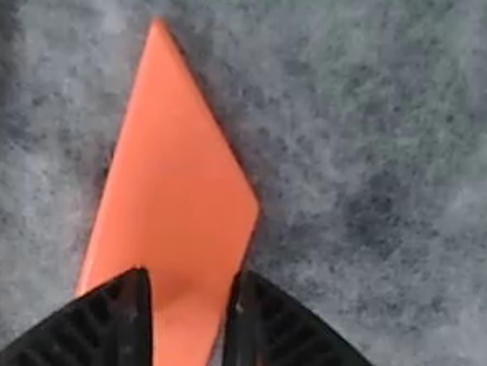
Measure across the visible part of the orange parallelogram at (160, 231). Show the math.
True size ≈ 2.6 cm
Endpoints: (97, 213), (244, 255)
Size in the image = sqrt((244 - 97)^2 + (255 - 213)^2) = 153 px
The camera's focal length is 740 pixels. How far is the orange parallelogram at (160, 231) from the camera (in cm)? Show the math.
Distance = focal length * true size / size in the image = 740 * 2.6 / 153 = 12.6 cm
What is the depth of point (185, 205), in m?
0.127
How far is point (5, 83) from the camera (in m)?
0.128
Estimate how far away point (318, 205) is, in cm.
13.3
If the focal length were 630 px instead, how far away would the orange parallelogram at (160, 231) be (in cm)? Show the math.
Distance = focal length * true size / size in the image = 630 * 2.6 / 153 = 10.7 cm
